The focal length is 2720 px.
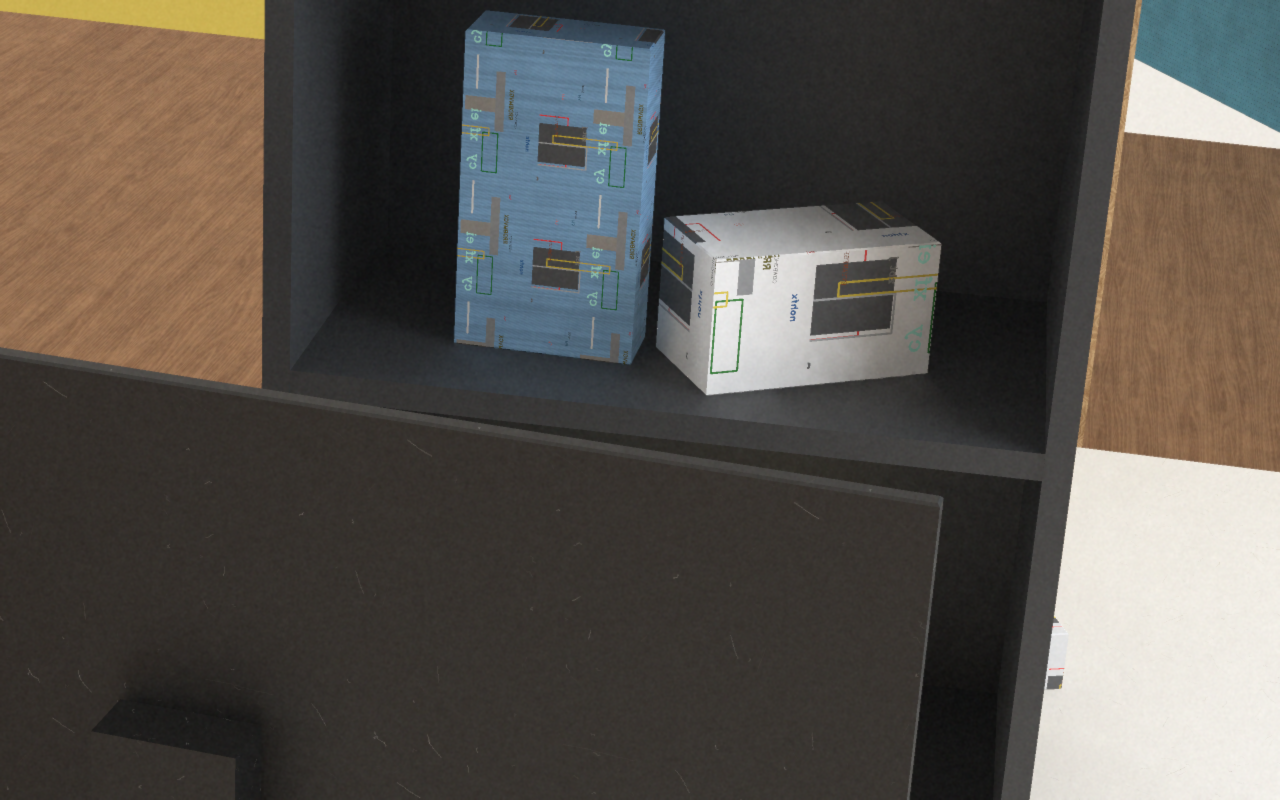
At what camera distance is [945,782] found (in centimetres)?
149.9

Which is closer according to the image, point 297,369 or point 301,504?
point 301,504

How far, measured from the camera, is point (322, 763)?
3.228 feet

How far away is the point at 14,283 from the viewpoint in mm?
4758

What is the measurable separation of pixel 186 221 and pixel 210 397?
4242mm

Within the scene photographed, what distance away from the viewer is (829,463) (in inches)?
61.32

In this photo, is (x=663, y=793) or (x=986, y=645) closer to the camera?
(x=663, y=793)

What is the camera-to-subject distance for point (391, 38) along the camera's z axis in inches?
58.89

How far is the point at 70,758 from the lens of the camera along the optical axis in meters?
1.011

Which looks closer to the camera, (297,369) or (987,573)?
(297,369)

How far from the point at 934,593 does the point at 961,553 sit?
0.099ft

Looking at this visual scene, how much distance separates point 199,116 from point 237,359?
53.55 inches

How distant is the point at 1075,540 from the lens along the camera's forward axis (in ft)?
6.014

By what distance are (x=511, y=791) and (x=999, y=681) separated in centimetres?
67.0

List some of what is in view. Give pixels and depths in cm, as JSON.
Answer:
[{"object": "box", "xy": [796, 296], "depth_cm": 134.5}]

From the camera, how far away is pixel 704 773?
94.6 cm

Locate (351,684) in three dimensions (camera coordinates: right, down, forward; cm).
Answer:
(-10.3, 10.1, 96.9)

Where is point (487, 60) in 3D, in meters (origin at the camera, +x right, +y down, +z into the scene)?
(-0.075, -0.166, 1.333)
